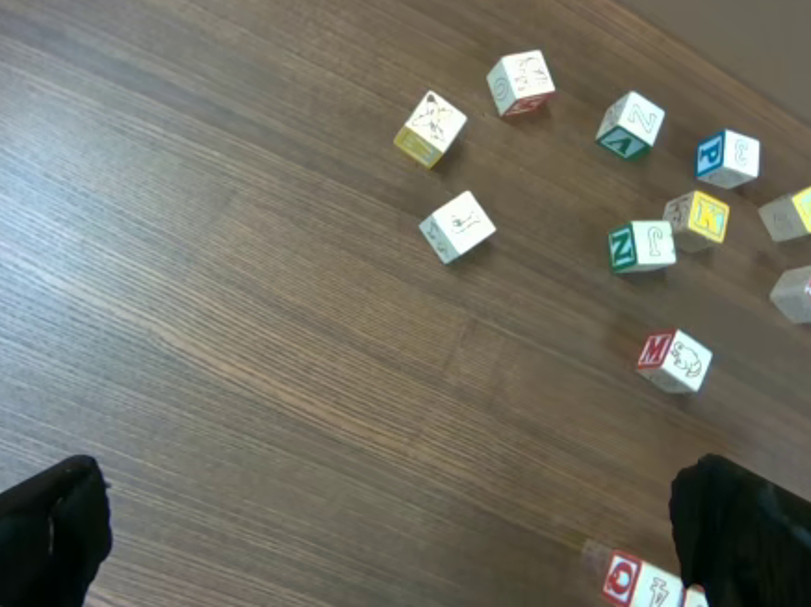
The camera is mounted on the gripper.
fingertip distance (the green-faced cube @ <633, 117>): 37.9 centimetres.
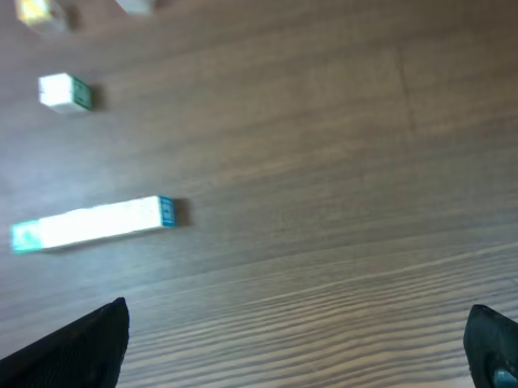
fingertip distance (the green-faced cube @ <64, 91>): 37.4 centimetres.
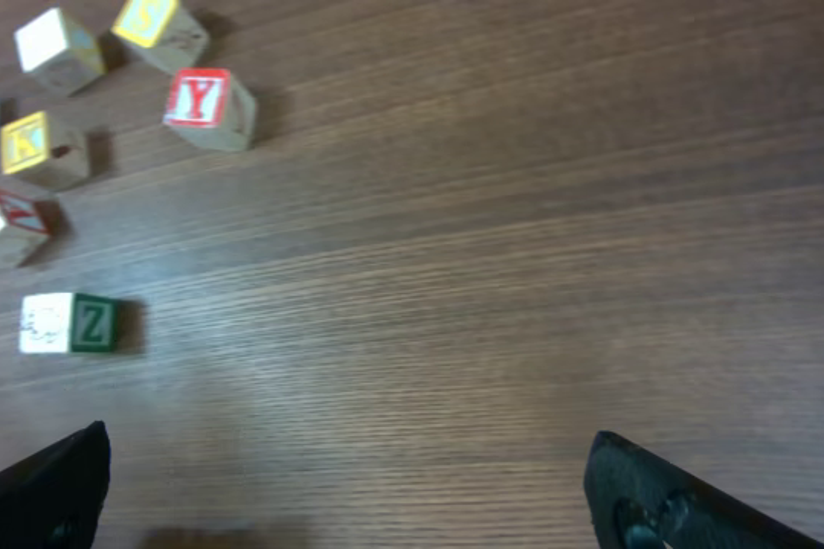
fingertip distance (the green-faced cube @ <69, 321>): 19.7 centimetres.
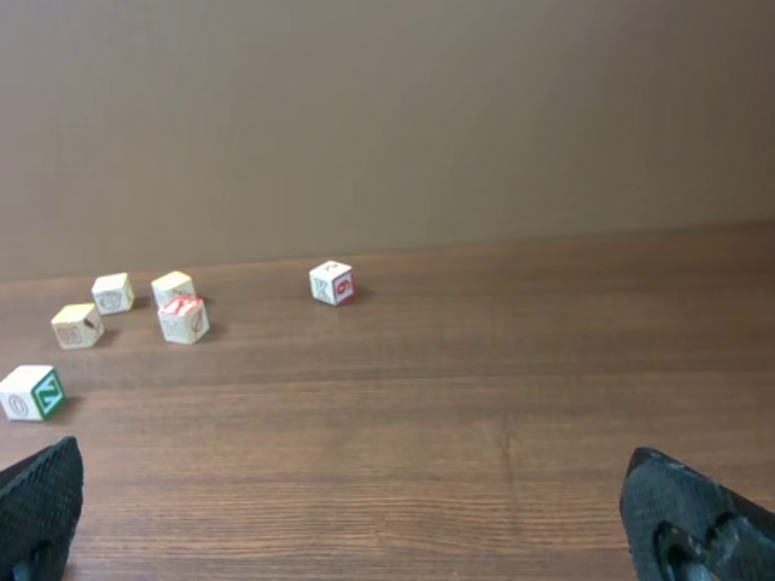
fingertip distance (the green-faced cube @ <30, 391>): 39.4 centimetres.
